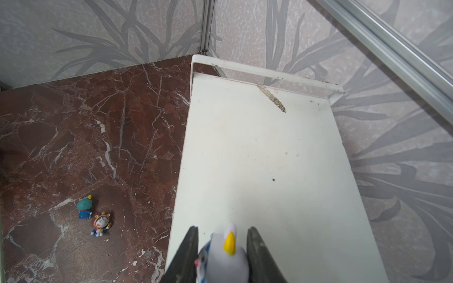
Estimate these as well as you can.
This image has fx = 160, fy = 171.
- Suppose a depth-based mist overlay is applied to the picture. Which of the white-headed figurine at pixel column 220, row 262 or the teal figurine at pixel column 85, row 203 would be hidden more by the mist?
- the teal figurine
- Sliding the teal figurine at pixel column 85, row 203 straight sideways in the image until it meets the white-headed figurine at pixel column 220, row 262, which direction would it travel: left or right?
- right
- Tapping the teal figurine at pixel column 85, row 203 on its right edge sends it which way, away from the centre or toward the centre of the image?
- away from the centre
